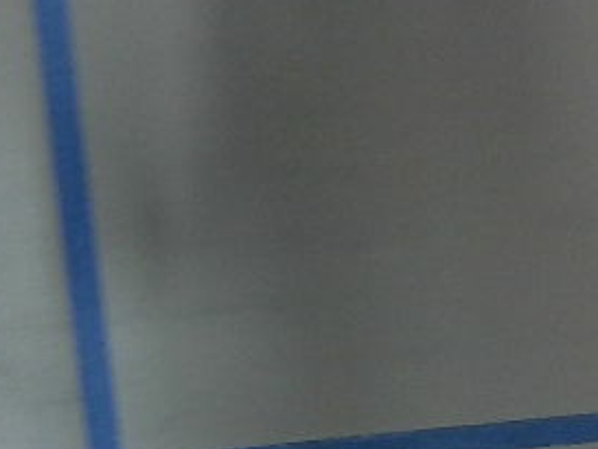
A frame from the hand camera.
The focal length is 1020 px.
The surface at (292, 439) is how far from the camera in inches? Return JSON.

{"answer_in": 12.6}

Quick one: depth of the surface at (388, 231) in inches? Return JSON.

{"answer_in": 12.6}

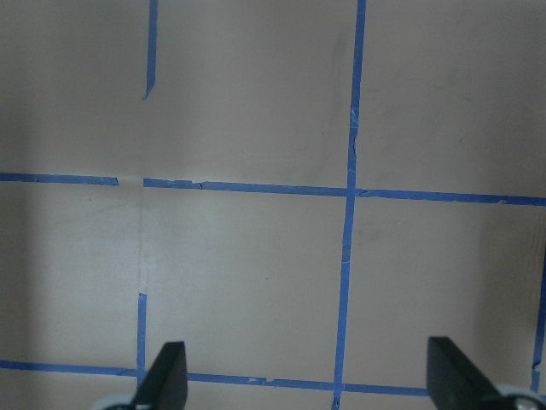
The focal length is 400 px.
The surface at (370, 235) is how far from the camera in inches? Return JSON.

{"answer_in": 18.6}

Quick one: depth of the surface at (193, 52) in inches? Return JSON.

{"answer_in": 18.3}

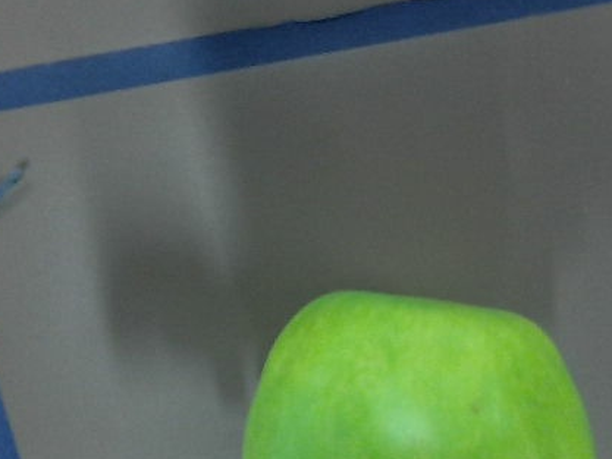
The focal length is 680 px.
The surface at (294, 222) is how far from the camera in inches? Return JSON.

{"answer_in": 7.5}

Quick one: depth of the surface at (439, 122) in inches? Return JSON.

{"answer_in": 7.3}

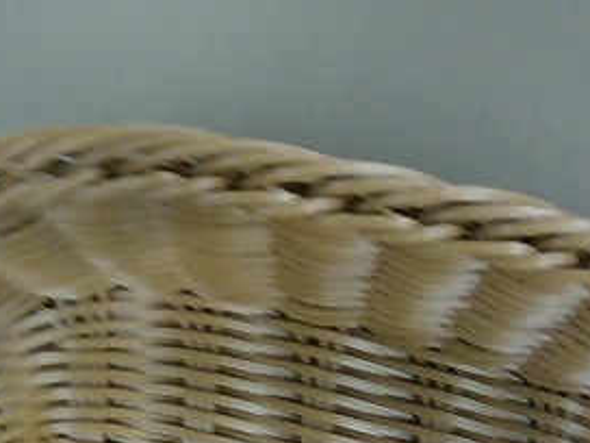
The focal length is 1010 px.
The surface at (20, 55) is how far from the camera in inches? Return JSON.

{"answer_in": 11.7}

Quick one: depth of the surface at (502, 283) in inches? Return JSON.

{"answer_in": 9.5}

